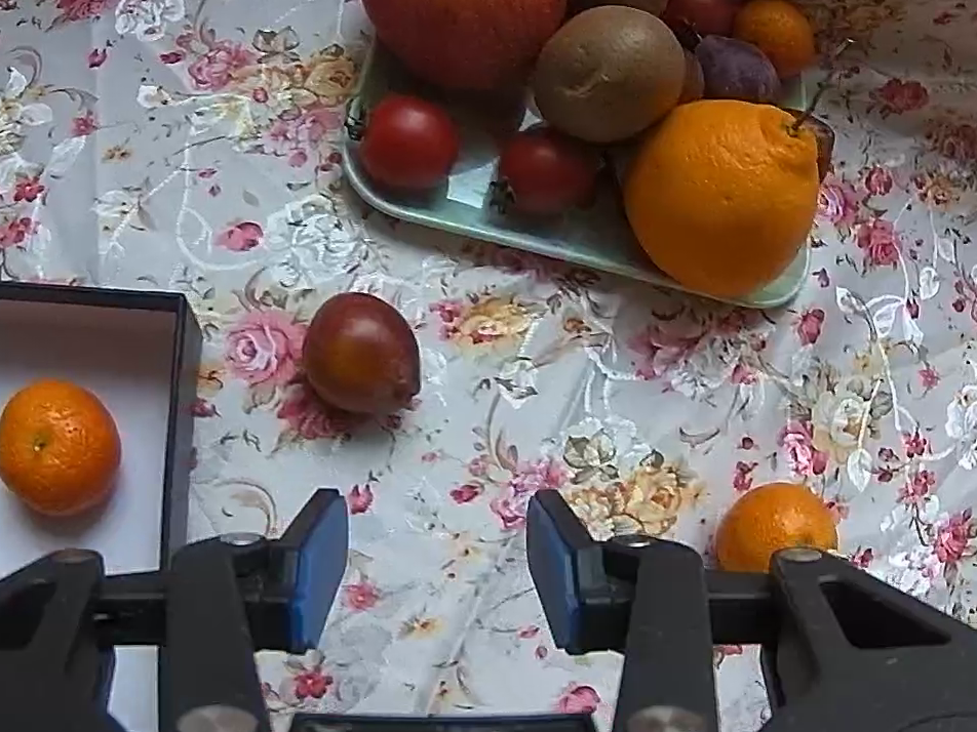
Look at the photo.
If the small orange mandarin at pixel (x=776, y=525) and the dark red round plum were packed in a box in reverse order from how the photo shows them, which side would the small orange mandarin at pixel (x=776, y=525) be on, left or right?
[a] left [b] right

a

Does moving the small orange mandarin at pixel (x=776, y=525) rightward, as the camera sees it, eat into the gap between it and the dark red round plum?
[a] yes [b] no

b

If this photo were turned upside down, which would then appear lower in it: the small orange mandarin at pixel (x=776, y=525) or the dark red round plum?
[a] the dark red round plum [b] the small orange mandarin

a

